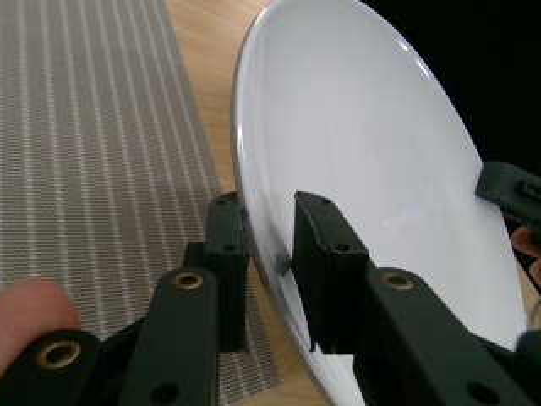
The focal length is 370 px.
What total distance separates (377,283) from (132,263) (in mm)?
137

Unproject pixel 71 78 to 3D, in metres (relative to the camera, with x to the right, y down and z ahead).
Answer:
(-0.119, -0.075, 0.208)

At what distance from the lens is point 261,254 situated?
9.4 cm

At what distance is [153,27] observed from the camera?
285 millimetres

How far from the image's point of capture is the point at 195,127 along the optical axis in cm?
25.6

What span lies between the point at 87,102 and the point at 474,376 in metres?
0.222

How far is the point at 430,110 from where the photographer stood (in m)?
0.222

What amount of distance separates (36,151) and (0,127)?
19 mm

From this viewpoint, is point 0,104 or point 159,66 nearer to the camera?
point 0,104

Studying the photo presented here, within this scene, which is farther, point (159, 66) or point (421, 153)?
point (159, 66)

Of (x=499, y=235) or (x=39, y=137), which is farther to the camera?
(x=499, y=235)

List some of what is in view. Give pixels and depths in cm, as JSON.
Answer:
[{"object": "plate", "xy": [352, 142], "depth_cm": 19.0}, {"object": "placemat", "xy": [5, 153], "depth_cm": 16.2}]

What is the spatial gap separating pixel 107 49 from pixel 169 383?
0.250 metres

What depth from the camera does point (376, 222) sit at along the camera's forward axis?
0.183 m

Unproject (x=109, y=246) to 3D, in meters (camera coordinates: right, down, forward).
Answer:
(-0.079, 0.021, 0.172)

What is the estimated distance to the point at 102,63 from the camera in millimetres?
229

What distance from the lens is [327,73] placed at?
184 mm

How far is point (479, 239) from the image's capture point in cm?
21.7
